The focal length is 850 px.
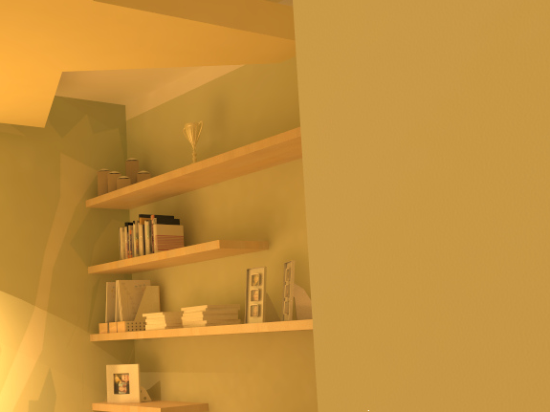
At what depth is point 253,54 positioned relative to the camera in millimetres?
3787

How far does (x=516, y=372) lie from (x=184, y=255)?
353 cm

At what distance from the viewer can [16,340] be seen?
4610mm

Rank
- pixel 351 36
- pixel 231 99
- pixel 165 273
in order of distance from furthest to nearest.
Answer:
pixel 165 273 → pixel 231 99 → pixel 351 36

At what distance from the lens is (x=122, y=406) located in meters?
4.57

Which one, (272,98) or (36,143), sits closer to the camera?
(272,98)

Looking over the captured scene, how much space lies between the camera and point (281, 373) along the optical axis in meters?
4.03

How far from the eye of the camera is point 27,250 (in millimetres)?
4733

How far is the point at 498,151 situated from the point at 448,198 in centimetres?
7

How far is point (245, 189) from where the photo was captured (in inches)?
170

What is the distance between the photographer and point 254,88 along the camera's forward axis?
431 centimetres

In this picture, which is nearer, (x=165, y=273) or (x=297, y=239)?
(x=297, y=239)

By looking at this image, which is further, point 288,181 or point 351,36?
point 288,181

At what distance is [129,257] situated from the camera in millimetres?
4730

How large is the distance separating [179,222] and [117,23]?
61.4 inches

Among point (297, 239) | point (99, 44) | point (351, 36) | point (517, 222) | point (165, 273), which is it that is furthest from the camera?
point (165, 273)

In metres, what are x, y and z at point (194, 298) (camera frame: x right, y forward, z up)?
(-0.44, 4.62, -0.51)

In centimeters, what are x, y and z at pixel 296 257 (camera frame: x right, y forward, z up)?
(10, 400, -24)

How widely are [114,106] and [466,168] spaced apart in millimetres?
4647

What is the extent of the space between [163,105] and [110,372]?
1.59 m

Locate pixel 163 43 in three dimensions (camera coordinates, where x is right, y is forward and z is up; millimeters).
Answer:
(-469, 3555, 680)

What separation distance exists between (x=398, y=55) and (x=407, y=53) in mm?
13

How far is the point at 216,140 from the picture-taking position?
179 inches
